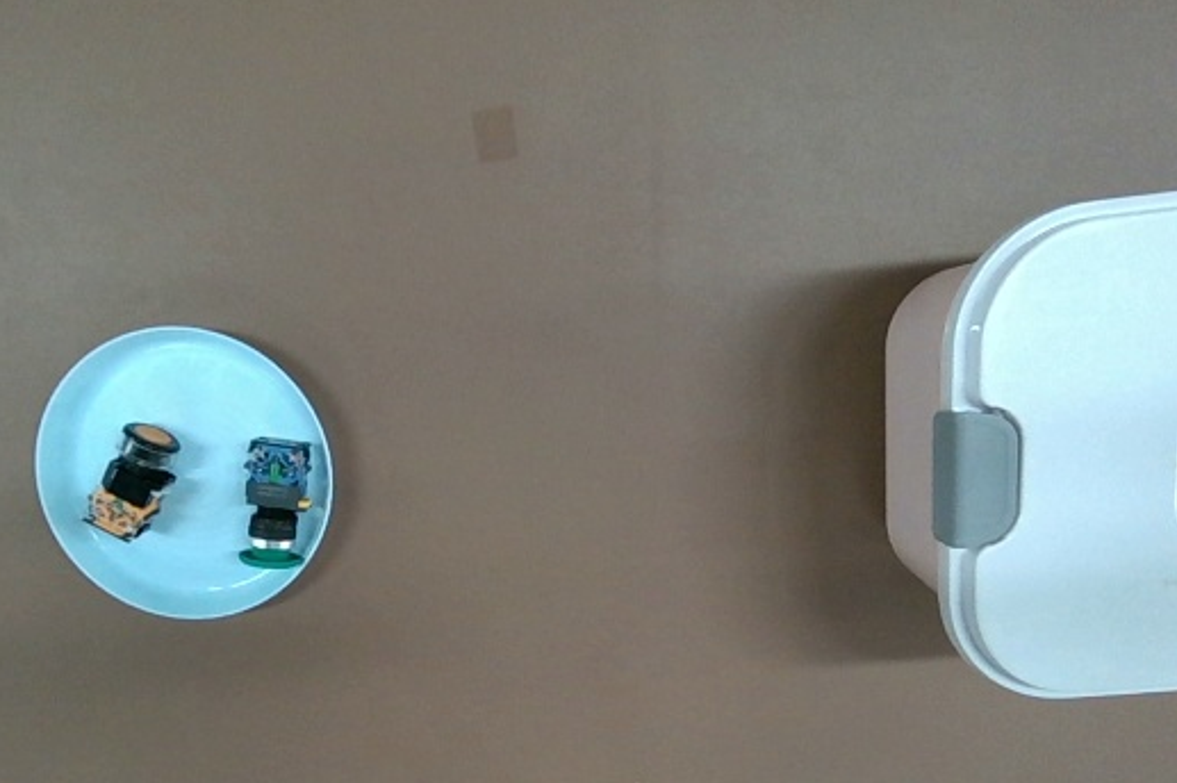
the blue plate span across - 7.2 inches.
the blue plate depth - 21.6 inches.
